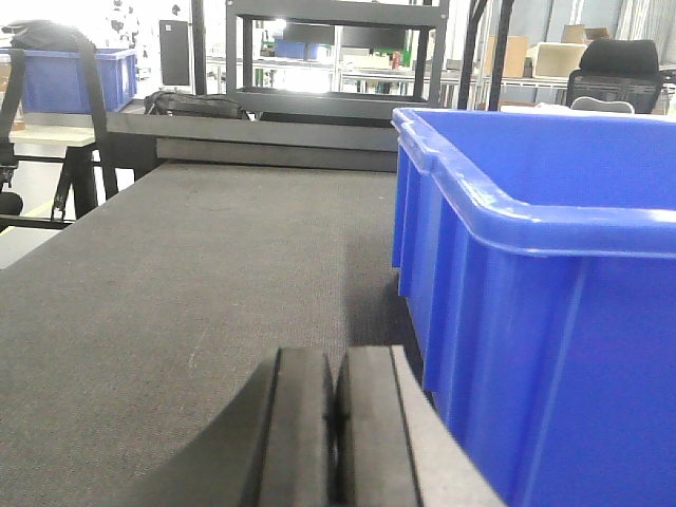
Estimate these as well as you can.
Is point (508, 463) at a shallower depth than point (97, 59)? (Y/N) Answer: Y.
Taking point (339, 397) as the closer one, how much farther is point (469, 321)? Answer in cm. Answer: 16.2 centimetres.
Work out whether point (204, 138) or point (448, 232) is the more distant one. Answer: Point (204, 138).
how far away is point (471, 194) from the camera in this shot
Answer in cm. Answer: 22.1 centimetres.
